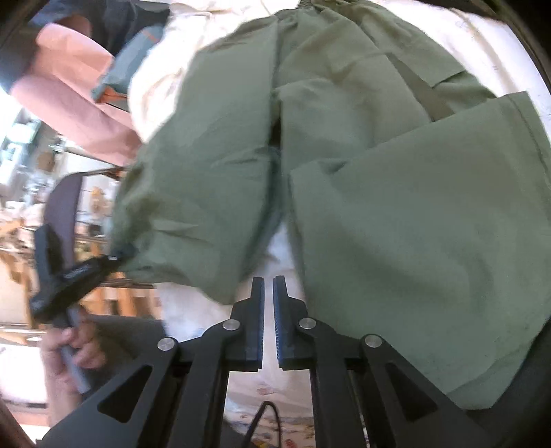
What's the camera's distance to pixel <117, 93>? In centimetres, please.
around 35.8 centimetres
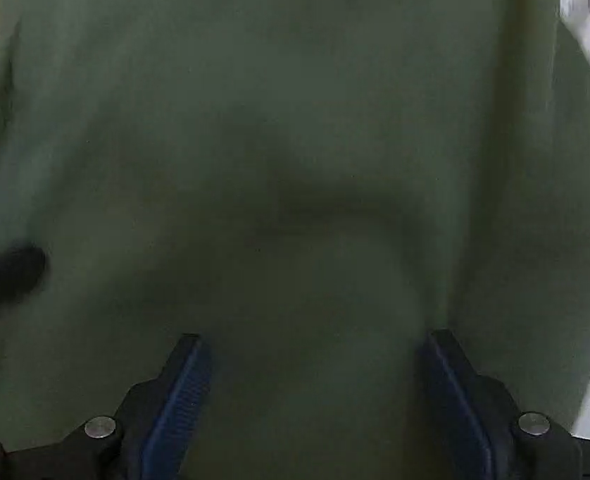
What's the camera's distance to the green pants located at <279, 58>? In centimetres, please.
around 10.7 centimetres
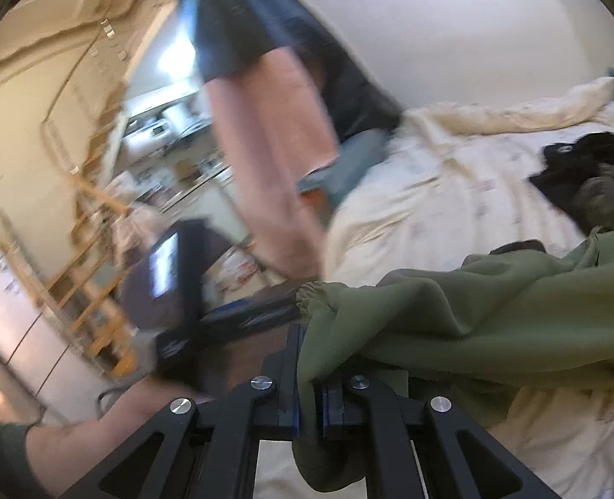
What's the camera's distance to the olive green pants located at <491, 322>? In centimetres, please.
around 9.8 centimetres
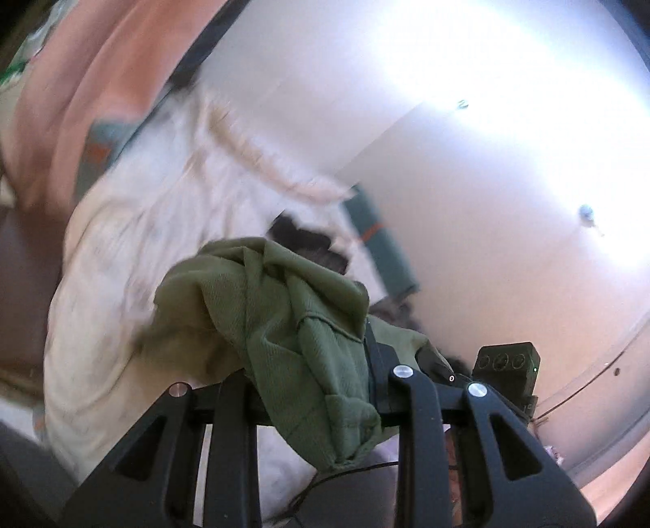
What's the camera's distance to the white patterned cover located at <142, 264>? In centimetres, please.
around 42.8 centimetres
